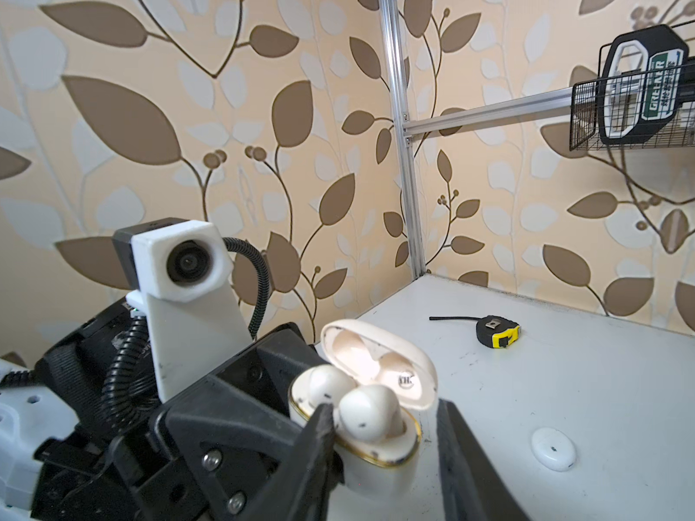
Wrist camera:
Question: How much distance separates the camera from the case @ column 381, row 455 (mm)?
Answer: 94 mm

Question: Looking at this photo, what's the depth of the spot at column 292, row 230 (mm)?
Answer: 699 mm

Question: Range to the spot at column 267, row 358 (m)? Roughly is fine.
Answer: 0.17 m

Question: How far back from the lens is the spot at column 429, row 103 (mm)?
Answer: 767 mm

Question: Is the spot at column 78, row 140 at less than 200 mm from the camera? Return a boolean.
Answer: False

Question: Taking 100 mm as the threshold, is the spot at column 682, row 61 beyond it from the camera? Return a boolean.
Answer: True

